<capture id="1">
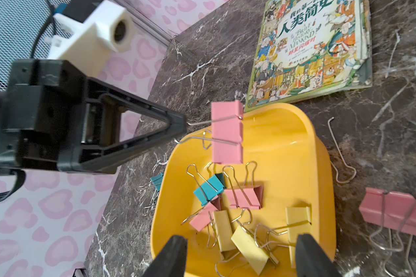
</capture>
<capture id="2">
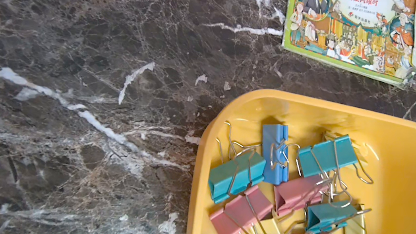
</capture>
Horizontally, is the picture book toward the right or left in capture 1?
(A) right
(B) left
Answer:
(A)
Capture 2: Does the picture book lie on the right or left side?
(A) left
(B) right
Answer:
(B)
